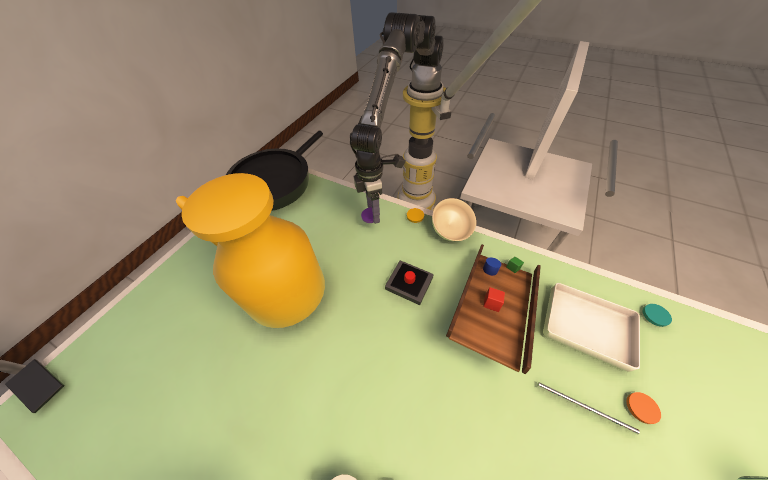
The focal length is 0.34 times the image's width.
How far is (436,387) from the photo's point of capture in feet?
1.99

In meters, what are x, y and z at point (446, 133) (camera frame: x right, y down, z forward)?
(0.538, -0.917, 2.448)

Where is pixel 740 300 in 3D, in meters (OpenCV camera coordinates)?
(1.845, 0.313, 1.472)

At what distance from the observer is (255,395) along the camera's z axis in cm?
60.8

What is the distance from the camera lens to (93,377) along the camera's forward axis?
64.1cm

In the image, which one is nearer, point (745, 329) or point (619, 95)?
point (745, 329)

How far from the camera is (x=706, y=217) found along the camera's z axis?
5.925 feet

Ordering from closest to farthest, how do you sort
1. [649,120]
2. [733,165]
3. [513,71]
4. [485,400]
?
[485,400] → [733,165] → [649,120] → [513,71]

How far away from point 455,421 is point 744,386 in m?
0.61

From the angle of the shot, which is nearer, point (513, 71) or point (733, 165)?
point (733, 165)

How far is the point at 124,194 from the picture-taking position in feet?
5.03

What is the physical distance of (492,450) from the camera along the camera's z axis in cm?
53.9

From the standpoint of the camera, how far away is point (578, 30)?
11.105 feet

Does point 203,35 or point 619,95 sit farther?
point 619,95

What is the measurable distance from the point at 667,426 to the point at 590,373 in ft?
0.47

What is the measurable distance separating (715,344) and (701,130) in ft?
9.16

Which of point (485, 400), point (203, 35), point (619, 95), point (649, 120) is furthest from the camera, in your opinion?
point (619, 95)

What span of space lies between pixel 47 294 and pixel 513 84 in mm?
3842

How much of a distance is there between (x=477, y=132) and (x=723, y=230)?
1693 mm

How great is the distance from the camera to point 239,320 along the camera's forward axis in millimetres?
710

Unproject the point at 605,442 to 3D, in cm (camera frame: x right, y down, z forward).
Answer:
(42.1, 38.5, 54.0)

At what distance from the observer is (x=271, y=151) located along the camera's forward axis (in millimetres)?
1031

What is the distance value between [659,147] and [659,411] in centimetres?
257.7
